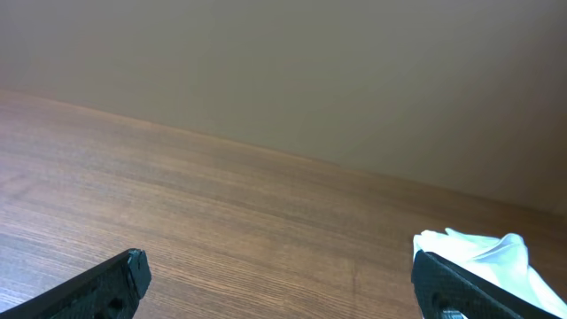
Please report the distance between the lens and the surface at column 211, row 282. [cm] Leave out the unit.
30.4
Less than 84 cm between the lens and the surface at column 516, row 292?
yes
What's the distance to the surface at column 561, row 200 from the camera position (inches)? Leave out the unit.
22.9
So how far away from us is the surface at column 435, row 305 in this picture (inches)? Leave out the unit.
3.3
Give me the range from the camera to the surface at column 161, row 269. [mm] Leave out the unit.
306
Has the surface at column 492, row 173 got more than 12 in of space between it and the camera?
yes
